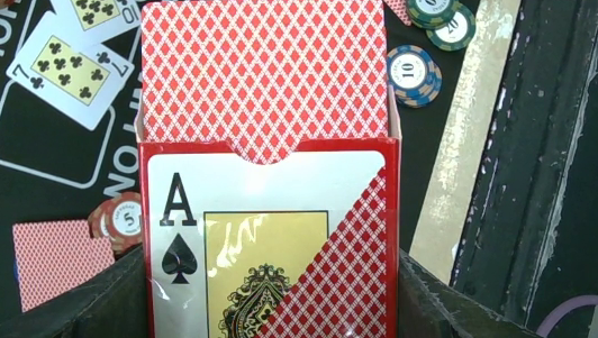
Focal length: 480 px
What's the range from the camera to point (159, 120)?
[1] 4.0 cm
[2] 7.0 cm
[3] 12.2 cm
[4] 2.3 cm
3
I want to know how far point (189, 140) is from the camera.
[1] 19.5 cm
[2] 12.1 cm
2
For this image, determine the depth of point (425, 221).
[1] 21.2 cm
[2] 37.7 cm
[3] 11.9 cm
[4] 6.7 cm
2
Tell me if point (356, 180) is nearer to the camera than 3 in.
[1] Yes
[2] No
2
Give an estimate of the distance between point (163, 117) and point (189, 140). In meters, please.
0.009 m
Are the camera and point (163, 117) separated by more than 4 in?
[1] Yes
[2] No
1
